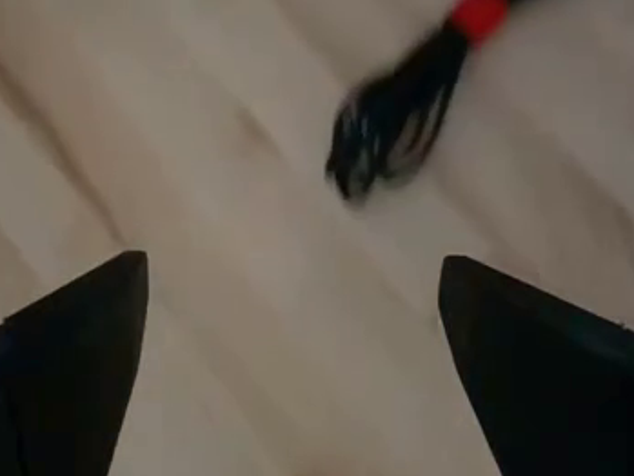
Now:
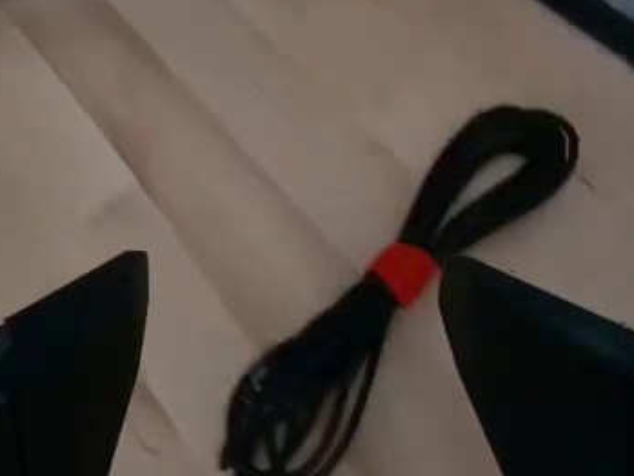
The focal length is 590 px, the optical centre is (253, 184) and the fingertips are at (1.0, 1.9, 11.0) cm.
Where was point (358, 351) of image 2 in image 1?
[435, 84]
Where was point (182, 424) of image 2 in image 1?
[289, 145]
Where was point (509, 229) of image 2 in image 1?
out of view
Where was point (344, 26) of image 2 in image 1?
out of view
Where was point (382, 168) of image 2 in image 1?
out of view
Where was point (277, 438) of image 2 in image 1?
[374, 147]
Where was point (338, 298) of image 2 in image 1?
[415, 51]
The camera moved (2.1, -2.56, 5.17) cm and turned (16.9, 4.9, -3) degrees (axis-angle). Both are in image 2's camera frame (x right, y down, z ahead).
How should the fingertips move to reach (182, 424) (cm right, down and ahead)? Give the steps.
In image 1: (289, 145)
Lens distortion: small
Without the rotation = (289, 145) rotated by (-16.9, -4.9, 3) degrees = (236, 322)
Disparity in y = 322 - 424 = -102 px
Pixels from centre = 322 - 184 = 138 px
Depth = (focal length * move down - pixels from centre * move ahead) / disparity = (590 * (-2.56) - 138 * 5.17) / (-102) = (-1510.4 - 713.46) / (-102) = -2223.86 / (-102) = 21.8 cm
Right of the camera = (x - centre x) * depth / focal length = (182 - 253) * 21.8 / 590 = -2.6 cm
Down from the camera = (y - centre y) * depth / focal length = (424 - 184) * 21.8 / 590 = 8.9 cm
Offset = (right, down, depth) - fingertips = (-2.6, 8.9, 21.8) - (1.0, 1.9, 11.0) = (-3.6, 7.0, 10.8) cm
Between the fingers? no
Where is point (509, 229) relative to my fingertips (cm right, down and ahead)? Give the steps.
In image 1: out of view, so can't triangulate
Estimated depth ~ 23.7 cm
Right of the camera = (x - centre x) * depth / focal length = (509 - 253) * 23.7 / 590 = 10.3 cm
Down from the camera = (y - centre y) * depth / focal length = (229 - 184) * 23.7 / 590 = 1.8 cm
Offset = (right, down, depth) - fingertips = (10.3, 1.8, 23.7) - (1.0, 1.9, 11.0) = (9.3, -0.1, 12.7) cm
Between the fingers? no
